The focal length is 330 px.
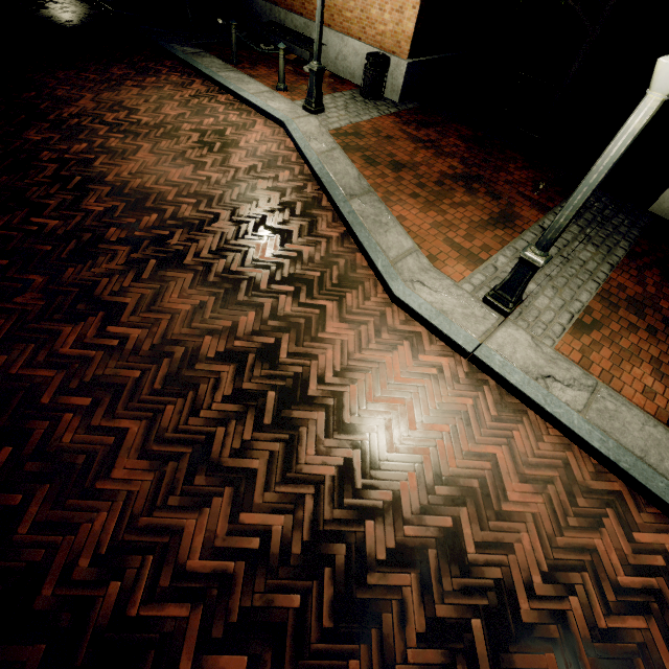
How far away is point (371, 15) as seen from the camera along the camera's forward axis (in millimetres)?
8109

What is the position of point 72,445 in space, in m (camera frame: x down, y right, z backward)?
(0.97, -2.28, -2.92)

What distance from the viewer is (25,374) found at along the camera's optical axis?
10.7ft

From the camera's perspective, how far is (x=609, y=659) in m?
2.50

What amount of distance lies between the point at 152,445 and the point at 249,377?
1055 millimetres

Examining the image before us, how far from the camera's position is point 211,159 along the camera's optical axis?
19.9 ft

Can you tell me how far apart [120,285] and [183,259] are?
2.67 feet

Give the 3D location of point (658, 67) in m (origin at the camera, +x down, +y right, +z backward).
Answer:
(-1.97, 2.38, -2.46)

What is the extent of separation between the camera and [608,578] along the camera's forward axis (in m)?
2.81

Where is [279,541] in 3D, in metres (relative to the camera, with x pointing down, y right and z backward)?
(1.66, -0.44, -2.68)

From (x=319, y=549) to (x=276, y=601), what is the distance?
448mm

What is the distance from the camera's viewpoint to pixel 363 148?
6.84 m

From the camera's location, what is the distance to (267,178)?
5.93 m

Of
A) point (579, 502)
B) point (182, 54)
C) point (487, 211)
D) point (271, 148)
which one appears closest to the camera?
point (579, 502)

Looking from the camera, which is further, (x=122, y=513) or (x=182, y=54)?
(x=182, y=54)

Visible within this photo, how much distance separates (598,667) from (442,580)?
3.94 feet

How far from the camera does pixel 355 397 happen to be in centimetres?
354

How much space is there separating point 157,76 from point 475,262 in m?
8.75

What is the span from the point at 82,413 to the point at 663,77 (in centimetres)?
548

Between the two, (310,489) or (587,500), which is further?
(587,500)

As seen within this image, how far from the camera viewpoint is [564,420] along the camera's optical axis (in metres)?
3.51

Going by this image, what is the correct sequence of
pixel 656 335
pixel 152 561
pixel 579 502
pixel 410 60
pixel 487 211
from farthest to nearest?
1. pixel 410 60
2. pixel 487 211
3. pixel 656 335
4. pixel 579 502
5. pixel 152 561

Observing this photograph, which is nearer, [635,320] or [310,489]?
[310,489]
